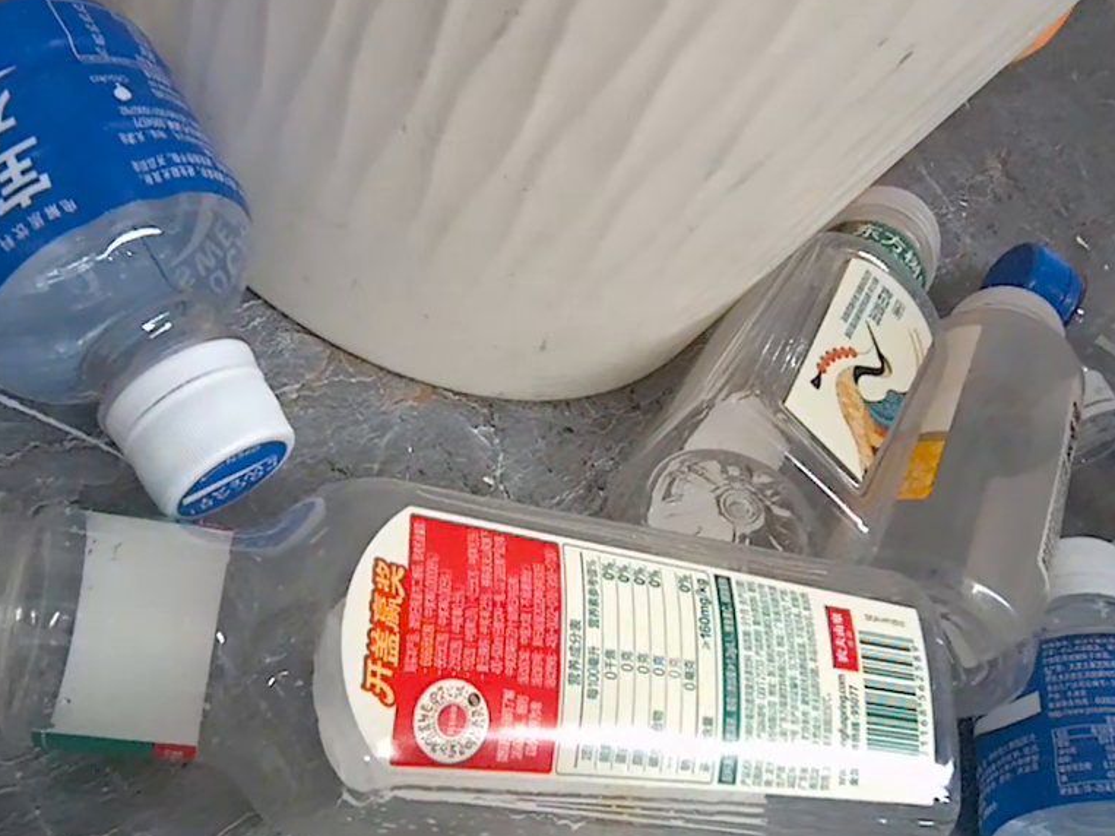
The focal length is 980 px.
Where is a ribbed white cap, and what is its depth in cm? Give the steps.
Pixel: (192, 415)
Endpoints: (135, 470), (265, 383)
Span in pixels = √((265 − 135)² + (470 − 383)²) = 156 px
Real span ≈ 2.9 cm
Depth = focal length × real span / span in pixels = 980 × 2.9 / 156 = 18.2 cm
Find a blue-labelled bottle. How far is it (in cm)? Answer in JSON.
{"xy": [56, 196], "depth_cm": 17.4}
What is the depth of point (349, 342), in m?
0.256
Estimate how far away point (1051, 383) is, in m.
0.308
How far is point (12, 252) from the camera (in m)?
0.173
